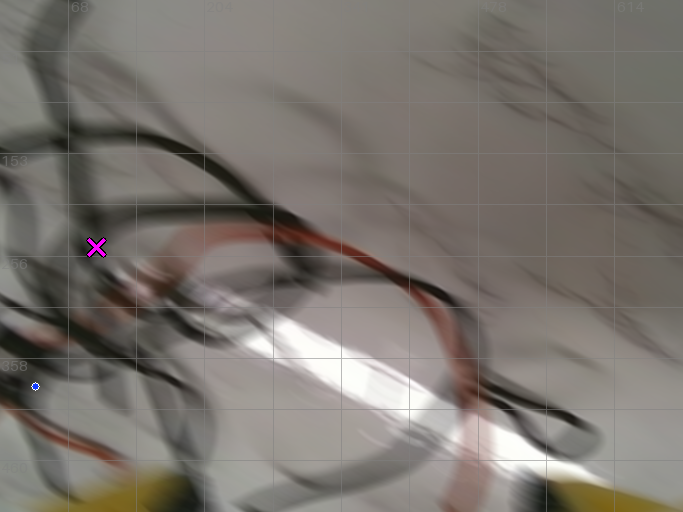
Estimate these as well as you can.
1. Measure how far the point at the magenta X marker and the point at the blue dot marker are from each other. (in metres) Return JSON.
{"answer_m": 0.043}
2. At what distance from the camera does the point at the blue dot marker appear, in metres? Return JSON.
{"answer_m": 0.166}
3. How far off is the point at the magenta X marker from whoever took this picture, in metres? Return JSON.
{"answer_m": 0.151}
